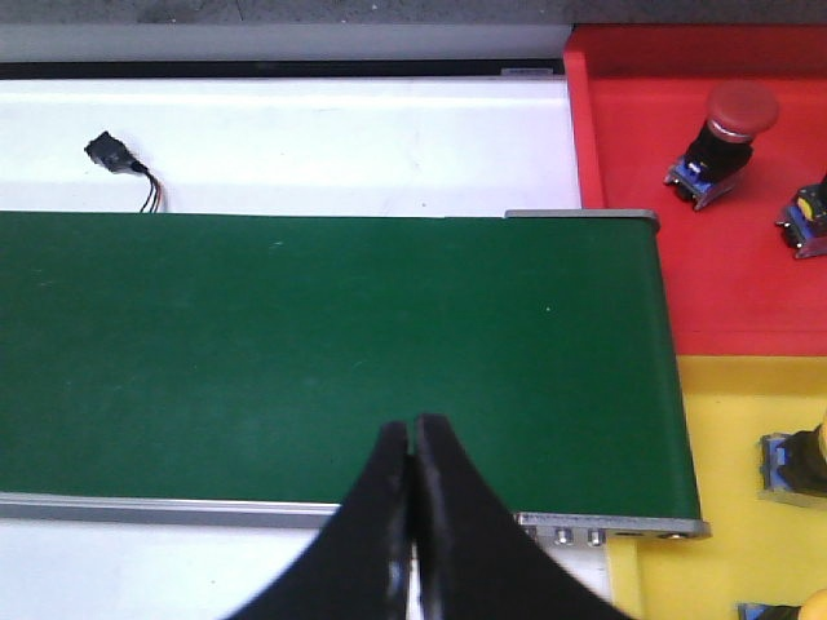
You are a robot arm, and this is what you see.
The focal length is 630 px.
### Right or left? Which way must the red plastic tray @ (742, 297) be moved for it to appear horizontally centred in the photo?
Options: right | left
left

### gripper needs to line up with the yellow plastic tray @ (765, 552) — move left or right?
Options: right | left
right

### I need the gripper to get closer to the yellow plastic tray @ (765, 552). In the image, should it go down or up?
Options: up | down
down

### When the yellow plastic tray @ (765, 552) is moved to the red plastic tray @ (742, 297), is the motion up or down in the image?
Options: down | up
up

